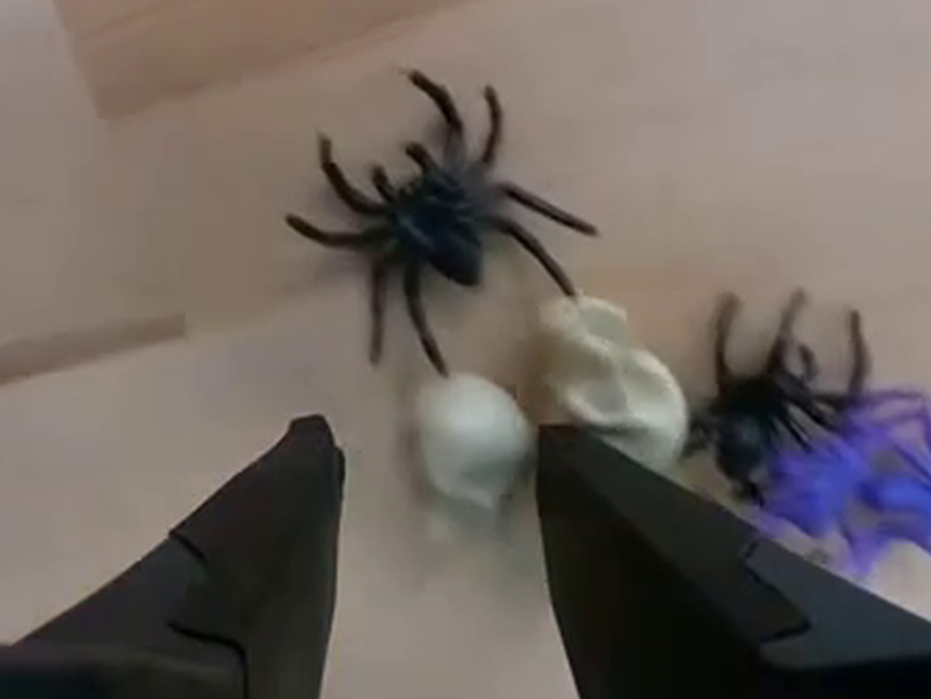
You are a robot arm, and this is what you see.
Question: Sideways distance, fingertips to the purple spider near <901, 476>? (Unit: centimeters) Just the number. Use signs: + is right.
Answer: +6.8

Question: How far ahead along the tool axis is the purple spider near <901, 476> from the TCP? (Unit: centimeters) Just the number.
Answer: 1.8

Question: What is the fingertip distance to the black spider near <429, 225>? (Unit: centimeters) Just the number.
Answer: 3.0

